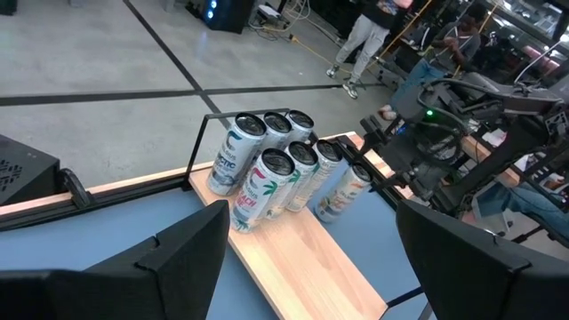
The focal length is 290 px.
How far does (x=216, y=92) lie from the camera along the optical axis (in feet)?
7.446

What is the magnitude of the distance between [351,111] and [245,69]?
50.38 inches

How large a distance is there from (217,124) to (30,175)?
53.00 inches

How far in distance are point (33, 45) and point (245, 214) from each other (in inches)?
82.21

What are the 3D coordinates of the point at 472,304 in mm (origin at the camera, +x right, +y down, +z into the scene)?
(45, 35, 70)

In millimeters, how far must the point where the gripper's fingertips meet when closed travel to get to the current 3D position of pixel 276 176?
291

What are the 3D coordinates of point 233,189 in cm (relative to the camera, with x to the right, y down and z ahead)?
(-9.4, 4.7, 50.4)

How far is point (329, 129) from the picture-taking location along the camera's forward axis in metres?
2.724

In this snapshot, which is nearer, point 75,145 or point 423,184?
point 423,184

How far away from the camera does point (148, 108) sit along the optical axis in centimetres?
178.5

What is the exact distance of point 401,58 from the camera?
3686mm

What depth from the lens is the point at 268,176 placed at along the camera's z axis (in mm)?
400

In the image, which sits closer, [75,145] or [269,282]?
[269,282]

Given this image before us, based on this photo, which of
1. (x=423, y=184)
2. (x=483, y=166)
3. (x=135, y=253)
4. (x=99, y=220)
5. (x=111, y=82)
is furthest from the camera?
(x=111, y=82)

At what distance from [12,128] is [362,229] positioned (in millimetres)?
1581

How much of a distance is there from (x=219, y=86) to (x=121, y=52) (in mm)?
727

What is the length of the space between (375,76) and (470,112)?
168.90 inches

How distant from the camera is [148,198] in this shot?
50.0cm

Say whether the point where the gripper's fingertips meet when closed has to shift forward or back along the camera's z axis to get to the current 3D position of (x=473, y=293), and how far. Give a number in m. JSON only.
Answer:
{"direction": "back", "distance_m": 0.040}

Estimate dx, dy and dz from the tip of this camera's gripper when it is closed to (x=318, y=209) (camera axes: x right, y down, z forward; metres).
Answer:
(0.063, 0.088, 0.557)

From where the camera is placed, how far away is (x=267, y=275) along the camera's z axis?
0.459 meters

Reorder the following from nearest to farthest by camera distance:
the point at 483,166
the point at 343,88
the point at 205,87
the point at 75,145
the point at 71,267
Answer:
the point at 71,267, the point at 483,166, the point at 75,145, the point at 205,87, the point at 343,88

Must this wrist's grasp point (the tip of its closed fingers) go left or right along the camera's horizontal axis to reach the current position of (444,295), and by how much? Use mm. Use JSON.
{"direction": "right", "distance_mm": 34}

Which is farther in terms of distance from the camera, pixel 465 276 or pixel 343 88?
pixel 343 88

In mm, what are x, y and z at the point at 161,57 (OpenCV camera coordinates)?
(-997, -839, 2270)

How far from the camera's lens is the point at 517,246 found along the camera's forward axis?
2.69 inches

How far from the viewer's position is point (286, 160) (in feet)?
1.401
